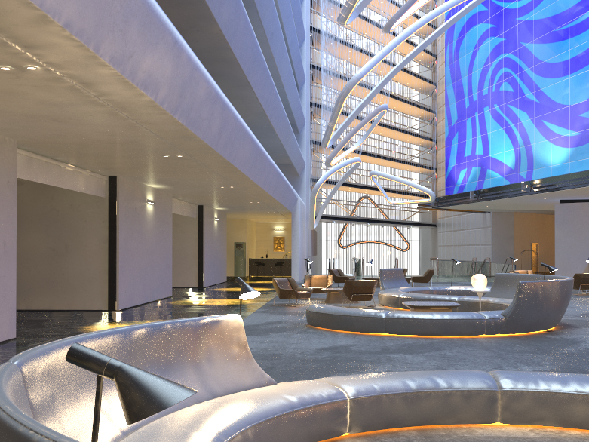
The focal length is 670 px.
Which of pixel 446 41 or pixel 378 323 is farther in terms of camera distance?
pixel 446 41

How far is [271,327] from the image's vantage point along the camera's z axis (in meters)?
13.2

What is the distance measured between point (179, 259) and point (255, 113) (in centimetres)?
701

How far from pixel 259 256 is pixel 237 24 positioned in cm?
3079

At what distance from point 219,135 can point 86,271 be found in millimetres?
6554

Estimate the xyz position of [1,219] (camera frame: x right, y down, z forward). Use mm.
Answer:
(-4868, -27, 11241)

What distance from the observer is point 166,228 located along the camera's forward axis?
857 inches

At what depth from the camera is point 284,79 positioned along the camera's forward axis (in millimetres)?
28335

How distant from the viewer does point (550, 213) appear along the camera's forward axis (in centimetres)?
4771

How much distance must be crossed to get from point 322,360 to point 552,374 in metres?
3.94

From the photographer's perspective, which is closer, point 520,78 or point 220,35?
point 220,35

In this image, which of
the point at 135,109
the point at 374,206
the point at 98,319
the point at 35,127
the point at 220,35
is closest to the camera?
the point at 135,109

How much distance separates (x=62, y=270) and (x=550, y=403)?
1422cm

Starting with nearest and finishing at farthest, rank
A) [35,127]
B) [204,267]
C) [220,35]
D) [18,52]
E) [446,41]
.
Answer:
1. [18,52]
2. [35,127]
3. [220,35]
4. [204,267]
5. [446,41]

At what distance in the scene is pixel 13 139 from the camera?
460 inches

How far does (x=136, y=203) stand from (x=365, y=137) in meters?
16.3

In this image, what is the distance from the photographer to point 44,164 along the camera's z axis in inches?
540

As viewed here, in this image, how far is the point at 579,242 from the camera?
32.8 meters

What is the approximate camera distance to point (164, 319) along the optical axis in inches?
588

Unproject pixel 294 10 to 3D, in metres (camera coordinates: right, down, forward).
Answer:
(0.01, -10.80, 34.67)

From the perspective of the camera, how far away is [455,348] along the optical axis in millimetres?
10234

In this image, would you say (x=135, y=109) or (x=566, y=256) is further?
(x=566, y=256)

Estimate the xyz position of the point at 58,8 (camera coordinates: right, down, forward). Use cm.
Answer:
(-197, -177, 570)
